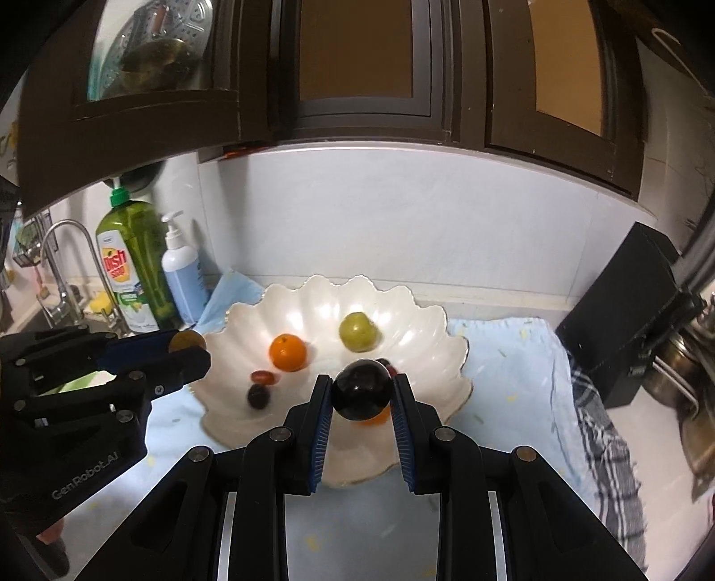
If a sideways scanning beam hits the dark plum after the green dish soap bottle at [134, 264], is it travelling toward the right or left? Right
Measured horizontally, which side edge of the photo is a longer distance from the white pump bottle at [181, 268]: left or right? Right
If you numbered the green dish soap bottle at [134, 264] and the green fruit at [356, 331] from left to right, which would get number 1: the green fruit at [356, 331] or the green dish soap bottle at [134, 264]? The green dish soap bottle
If the green fruit at [356, 331] is towed to the right on screen, is it being pulled toward the white pump bottle at [181, 268]? No
